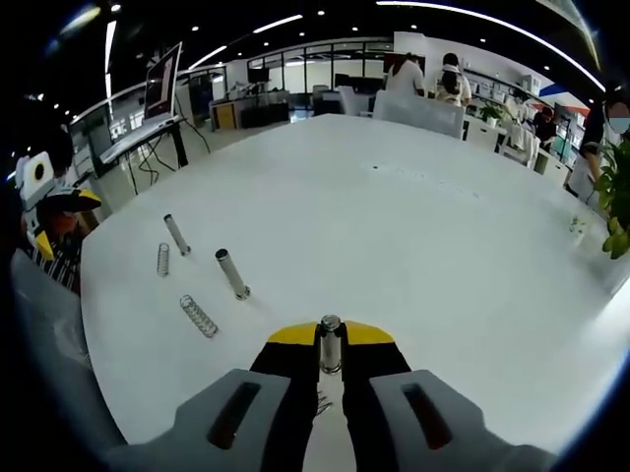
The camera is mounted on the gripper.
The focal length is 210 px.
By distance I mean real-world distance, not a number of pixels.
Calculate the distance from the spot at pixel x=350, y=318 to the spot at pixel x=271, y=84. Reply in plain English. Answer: About 585.3cm.
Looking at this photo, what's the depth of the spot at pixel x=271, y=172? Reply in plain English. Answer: About 41.1cm.
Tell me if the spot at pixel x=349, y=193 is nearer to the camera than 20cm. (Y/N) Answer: N
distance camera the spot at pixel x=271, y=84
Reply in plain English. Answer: That's 429.4cm.
